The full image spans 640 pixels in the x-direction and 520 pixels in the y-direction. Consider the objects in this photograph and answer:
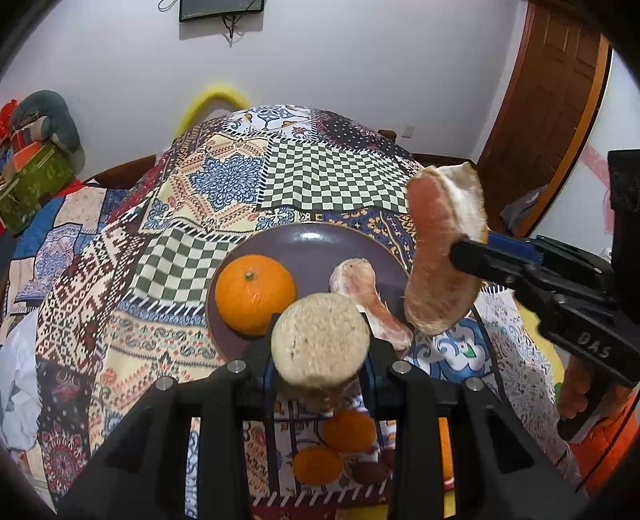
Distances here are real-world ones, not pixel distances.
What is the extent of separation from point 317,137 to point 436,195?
0.400m

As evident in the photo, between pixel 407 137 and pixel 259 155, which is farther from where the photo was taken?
pixel 407 137

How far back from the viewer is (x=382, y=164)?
0.445 metres

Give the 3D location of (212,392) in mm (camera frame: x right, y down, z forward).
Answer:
(-33, 41, 61)

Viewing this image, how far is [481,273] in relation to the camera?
0.350 feet

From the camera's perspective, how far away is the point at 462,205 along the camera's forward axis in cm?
11.6

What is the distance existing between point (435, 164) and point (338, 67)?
117.7 centimetres

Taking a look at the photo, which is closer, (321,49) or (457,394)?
(457,394)

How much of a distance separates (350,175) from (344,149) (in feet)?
0.325

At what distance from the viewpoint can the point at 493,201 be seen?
157.2cm

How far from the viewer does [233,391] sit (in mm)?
63

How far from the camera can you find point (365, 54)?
998mm

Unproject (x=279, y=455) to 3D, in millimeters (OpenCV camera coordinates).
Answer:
(-30, 144, 135)

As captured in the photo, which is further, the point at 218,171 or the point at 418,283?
the point at 218,171

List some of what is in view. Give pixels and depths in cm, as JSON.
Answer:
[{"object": "purple plate", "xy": [312, 244], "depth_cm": 26.6}, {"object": "pink pomelo wedge", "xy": [368, 296], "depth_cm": 21.3}]

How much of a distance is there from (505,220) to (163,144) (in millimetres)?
2236

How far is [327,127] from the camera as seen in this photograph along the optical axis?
0.485 m

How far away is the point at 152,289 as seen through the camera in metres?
0.198
